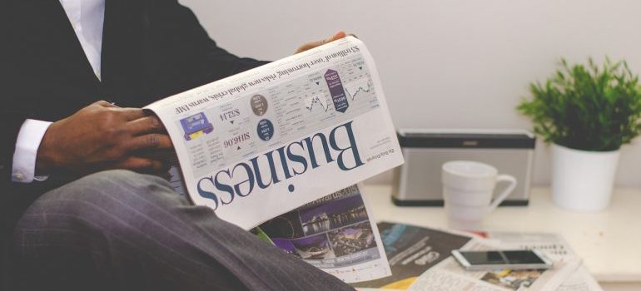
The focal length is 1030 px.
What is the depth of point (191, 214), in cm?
122.5
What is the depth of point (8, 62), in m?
1.407
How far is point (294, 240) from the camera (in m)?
1.443
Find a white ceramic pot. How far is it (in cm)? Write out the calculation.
Position in the image: (583, 178)
Edge pixels: (552, 177), (613, 178)
Span in the image = sqrt((613 - 552)^2 + (178 - 177)^2) = 61 px
Physical span: about 10.8 cm
Distance from the camera = focal length * physical span / span in the image = 1030 * 10.8 / 61 = 182.4 cm
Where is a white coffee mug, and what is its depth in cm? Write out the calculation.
Position in the image: (471, 192)
Edge pixels: (449, 226), (490, 165)
Span in the image = sqrt((490 - 449)^2 + (226 - 165)^2) = 73 px
Physical span: about 12.1 cm
Distance from the camera = focal length * physical span / span in the image = 1030 * 12.1 / 73 = 170.7 cm
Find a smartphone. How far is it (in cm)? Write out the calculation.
Position in the image: (501, 259)
Edge pixels: (454, 257), (551, 261)
Span in the image = sqrt((551 - 454)^2 + (261 - 257)^2) = 97 px
Physical span: about 14.8 cm
Distance from the camera = focal length * physical span / span in the image = 1030 * 14.8 / 97 = 157.2 cm
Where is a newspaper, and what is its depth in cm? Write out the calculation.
Position in the image: (290, 151)
Edge pixels: (178, 94), (388, 266)
Span in the image = sqrt((388 - 178)^2 + (266 - 94)^2) = 271 px
Physical span: about 36.7 cm
Distance from the camera = focal length * physical span / span in the image = 1030 * 36.7 / 271 = 139.5 cm
